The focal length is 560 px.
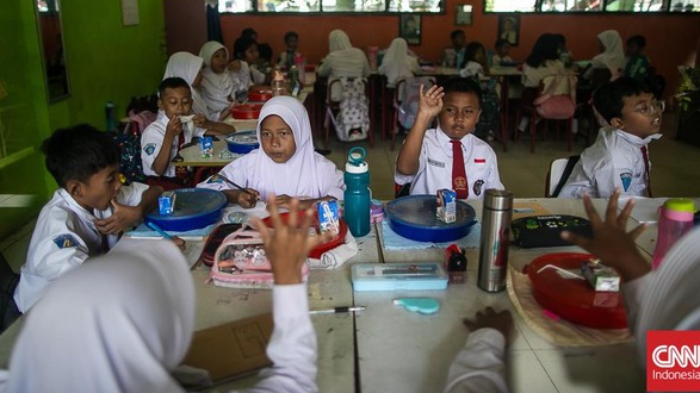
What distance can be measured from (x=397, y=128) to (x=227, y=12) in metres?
3.12

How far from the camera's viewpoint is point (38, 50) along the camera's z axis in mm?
3783

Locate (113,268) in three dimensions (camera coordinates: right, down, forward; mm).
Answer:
(-307, 94, 721)

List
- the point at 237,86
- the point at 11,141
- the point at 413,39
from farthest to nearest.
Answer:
1. the point at 413,39
2. the point at 237,86
3. the point at 11,141

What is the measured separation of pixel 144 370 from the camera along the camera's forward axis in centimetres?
72

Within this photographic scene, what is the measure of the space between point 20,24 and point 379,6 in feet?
16.7

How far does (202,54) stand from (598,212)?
4513 millimetres

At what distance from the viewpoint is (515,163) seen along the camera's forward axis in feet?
17.8

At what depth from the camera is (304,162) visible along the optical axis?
2244mm

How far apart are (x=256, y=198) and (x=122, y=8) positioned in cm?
437

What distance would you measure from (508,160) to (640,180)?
318 cm

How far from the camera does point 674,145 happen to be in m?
6.06

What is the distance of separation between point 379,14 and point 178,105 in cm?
511

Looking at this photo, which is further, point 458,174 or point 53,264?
point 458,174

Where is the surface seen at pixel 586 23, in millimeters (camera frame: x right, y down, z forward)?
(3293, -2422, 7839)

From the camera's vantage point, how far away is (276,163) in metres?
2.24

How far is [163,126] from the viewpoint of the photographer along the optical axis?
3.14m

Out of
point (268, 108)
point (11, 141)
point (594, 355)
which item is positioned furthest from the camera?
point (11, 141)

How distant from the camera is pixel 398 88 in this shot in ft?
19.6

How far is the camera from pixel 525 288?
1.37m

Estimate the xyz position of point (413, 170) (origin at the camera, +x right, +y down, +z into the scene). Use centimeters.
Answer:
(26, -10, 227)

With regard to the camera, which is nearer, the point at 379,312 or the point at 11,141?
the point at 379,312
